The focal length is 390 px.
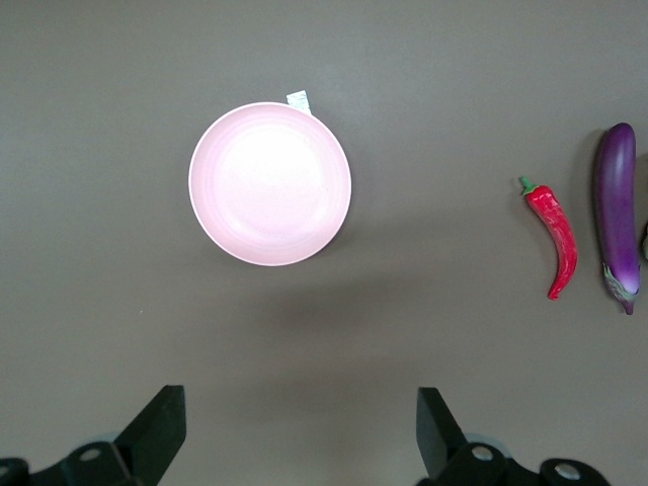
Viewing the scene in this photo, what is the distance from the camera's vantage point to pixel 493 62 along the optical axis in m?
0.469

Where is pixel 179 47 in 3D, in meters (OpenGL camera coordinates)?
(-0.175, 0.238, -0.463)

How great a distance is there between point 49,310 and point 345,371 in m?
0.423

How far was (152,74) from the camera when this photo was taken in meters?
0.469

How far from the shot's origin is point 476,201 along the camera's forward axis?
507mm

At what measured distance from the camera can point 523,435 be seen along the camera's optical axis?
586 mm

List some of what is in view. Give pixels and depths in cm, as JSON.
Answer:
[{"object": "small white label", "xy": [297, 98], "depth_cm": 47.8}]

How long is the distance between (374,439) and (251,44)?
568mm

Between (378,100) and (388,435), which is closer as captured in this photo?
(378,100)

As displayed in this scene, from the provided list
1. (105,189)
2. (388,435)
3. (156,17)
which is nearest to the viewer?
(156,17)

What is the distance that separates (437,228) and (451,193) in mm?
47

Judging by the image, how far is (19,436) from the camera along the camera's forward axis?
1.915 ft

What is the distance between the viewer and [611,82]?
0.474 meters

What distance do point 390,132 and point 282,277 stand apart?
23.4cm

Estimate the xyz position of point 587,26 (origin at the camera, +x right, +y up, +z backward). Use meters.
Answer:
(0.308, 0.261, -0.460)

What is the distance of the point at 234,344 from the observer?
1.812ft

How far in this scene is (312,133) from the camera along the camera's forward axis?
479 mm

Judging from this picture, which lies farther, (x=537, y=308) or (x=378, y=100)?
(x=537, y=308)
